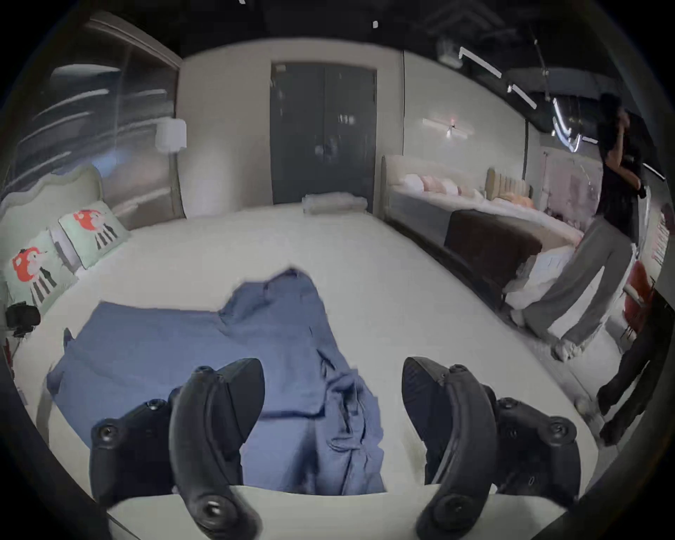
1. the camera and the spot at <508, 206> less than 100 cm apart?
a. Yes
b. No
b. No
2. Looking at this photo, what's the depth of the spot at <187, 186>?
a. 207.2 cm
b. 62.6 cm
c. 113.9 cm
a. 207.2 cm
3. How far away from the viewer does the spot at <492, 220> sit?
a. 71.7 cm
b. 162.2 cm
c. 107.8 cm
c. 107.8 cm
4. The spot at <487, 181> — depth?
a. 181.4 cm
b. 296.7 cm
b. 296.7 cm
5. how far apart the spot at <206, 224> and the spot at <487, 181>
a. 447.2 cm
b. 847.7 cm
a. 447.2 cm
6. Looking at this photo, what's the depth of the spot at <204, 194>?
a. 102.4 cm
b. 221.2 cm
b. 221.2 cm
